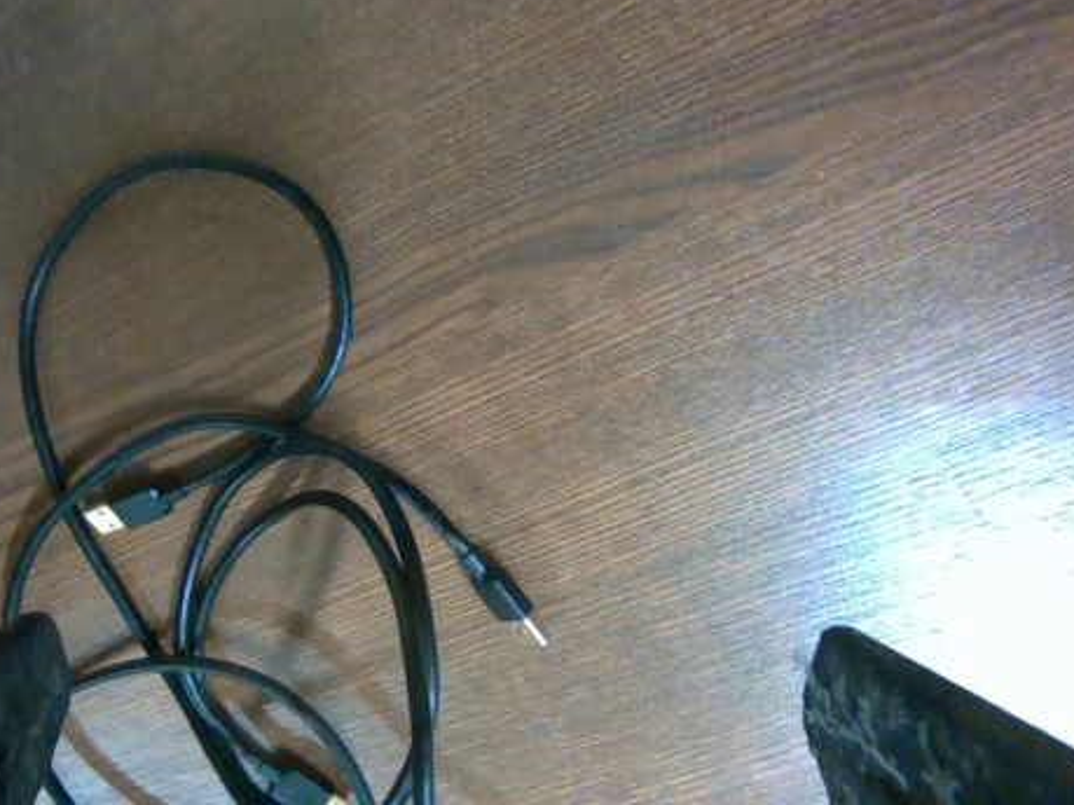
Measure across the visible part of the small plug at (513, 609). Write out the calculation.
True size ~ 4.1 cm
Edges: (469, 555), (541, 644)
Size in pixels = sqrt((541 - 469)**2 + (644 - 555)**2) = 114 px
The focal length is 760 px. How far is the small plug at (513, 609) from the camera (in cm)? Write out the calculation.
Depth = focal length * true size / size in pixels = 760 * 4.1 / 114 = 27.3 cm
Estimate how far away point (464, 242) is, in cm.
25.3
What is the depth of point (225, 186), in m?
0.265
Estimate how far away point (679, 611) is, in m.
0.254
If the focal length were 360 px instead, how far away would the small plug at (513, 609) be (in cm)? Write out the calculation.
Depth = focal length * true size / size in pixels = 360 * 4.1 / 114 = 12.9 cm
